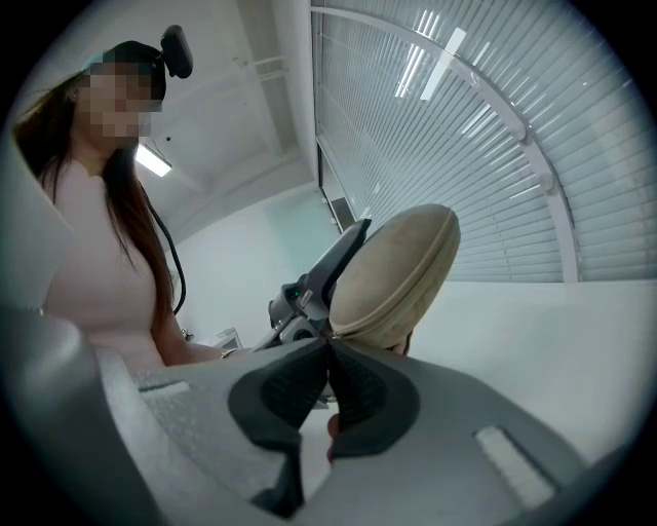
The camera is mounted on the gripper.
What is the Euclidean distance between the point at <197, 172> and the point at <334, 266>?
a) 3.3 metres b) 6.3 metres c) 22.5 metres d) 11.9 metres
a) 3.3 metres
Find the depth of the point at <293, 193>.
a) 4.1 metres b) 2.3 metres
b) 2.3 metres
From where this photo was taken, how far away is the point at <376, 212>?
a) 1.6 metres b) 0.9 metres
b) 0.9 metres
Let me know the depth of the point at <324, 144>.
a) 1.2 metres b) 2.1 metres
a) 1.2 metres
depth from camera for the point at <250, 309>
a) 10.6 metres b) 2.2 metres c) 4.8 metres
b) 2.2 metres
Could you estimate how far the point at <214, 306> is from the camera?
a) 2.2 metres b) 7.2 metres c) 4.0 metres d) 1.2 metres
a) 2.2 metres
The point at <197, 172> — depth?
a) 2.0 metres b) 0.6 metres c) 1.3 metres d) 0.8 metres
a) 2.0 metres
